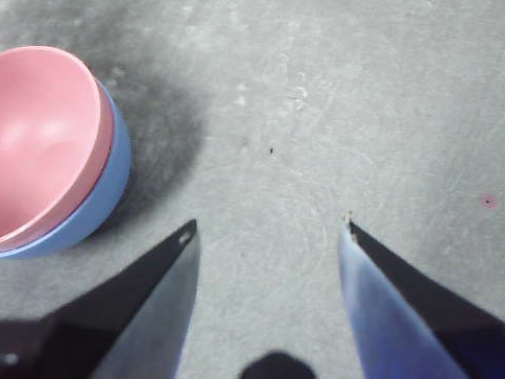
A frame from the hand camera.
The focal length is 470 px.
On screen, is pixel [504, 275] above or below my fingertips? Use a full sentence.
Pixel [504, 275] appears below the fingertips in the picture.

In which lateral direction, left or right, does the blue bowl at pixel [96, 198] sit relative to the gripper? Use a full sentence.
Relative to the gripper, the blue bowl at pixel [96, 198] is on the left.

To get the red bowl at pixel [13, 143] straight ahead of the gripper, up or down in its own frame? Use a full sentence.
For pointing at the red bowl at pixel [13, 143], the required vertical shift in the gripper frame is down.

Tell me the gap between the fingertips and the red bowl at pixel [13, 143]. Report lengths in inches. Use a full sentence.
The straight-line distance between the gripper tips and the red bowl at pixel [13, 143] is 12.8 inches.

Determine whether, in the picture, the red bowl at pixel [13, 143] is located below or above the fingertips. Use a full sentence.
In the picture, the red bowl at pixel [13, 143] is above the fingertips.

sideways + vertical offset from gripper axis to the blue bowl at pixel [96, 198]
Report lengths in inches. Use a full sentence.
The sideways and vertical offset from the gripper's axis to the blue bowl at pixel [96, 198] is 4.3 inches to the left and 2.7 inches down.

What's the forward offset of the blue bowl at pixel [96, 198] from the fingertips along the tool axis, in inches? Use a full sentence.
Measured along the approach axis, the fingertips are short of the blue bowl at pixel [96, 198] by 5.8 inches.

